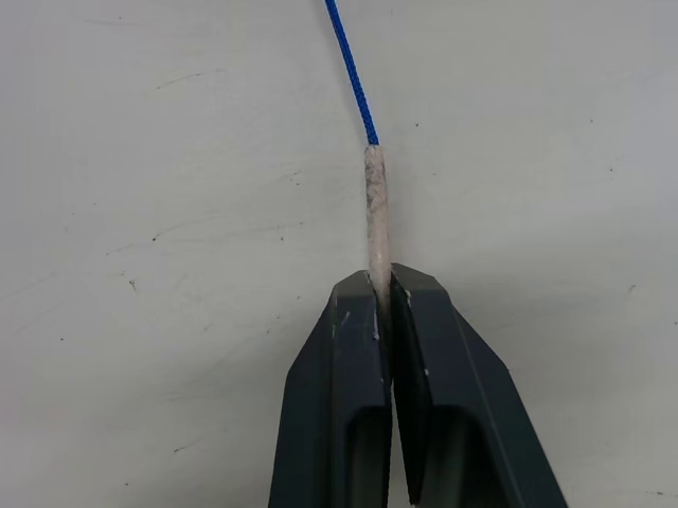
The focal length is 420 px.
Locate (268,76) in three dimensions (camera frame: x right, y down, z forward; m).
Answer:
(-0.019, -0.047, 0.113)

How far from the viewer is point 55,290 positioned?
102 mm

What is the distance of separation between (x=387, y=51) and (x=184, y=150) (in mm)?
61

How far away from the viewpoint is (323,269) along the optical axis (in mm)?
103

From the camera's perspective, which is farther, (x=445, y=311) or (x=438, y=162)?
(x=438, y=162)

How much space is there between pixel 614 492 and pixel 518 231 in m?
0.061

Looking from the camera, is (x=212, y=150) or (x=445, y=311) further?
(x=212, y=150)

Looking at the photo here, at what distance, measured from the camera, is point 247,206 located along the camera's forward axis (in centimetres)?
10.7

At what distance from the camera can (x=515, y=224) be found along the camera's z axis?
106 millimetres

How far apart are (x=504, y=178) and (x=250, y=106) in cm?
7.0

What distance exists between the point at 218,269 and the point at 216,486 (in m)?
0.050

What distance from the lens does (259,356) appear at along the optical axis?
10.0 centimetres

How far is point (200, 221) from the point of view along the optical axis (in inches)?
4.18

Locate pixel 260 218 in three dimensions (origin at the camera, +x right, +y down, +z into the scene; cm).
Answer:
(-2.0, -0.8, 10.6)

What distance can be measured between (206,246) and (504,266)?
75 mm

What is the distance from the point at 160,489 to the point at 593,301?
0.112 metres

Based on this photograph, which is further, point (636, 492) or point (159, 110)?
point (159, 110)

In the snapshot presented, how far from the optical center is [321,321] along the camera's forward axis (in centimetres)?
7.7

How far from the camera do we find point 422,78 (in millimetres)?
112

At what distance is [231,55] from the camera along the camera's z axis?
11.4cm

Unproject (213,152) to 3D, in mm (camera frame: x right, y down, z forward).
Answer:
(-33, -26, 110)
